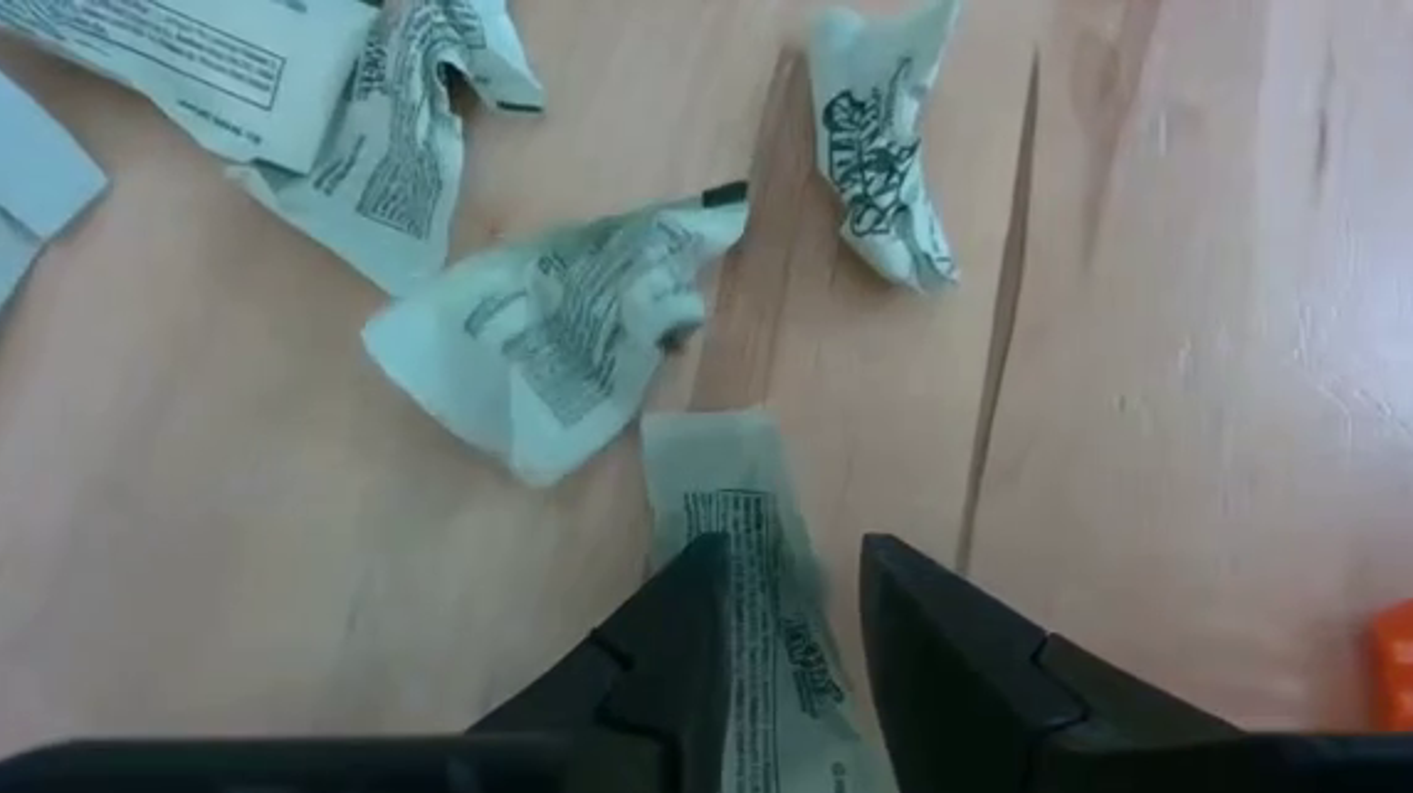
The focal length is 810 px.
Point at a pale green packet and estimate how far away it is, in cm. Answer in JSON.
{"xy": [524, 344], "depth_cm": 10.9}
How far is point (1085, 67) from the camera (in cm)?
14.2
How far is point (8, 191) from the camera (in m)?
0.106
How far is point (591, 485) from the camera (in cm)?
11.3
